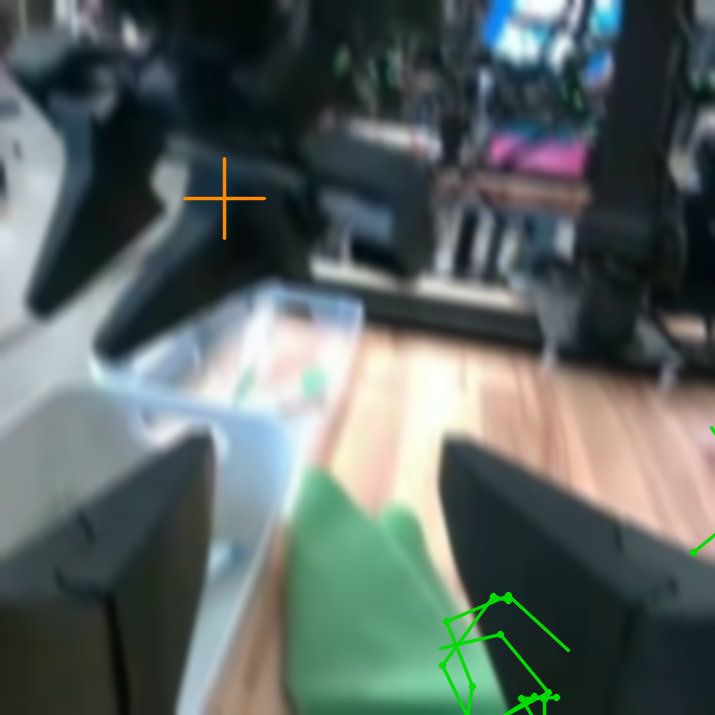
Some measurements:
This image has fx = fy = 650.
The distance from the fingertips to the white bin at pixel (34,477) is 10.7 inches.
